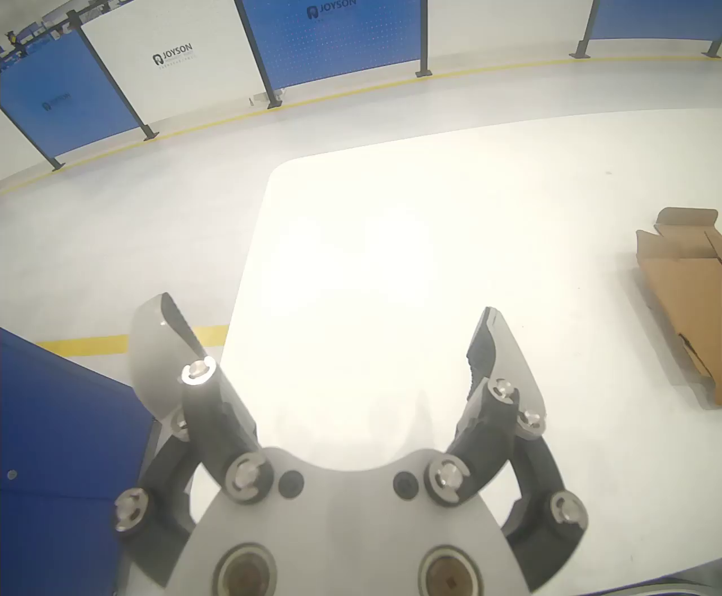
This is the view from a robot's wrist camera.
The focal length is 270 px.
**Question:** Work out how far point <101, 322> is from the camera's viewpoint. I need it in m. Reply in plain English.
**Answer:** Approximately 1.45 m.

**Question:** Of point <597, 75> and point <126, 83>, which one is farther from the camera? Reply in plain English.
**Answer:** Looks like point <126, 83>.

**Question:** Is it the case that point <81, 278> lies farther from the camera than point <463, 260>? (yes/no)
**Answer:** Yes

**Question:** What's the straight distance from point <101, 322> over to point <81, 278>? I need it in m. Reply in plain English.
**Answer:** roughly 0.59 m

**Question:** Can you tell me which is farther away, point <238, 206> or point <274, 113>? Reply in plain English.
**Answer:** point <274, 113>

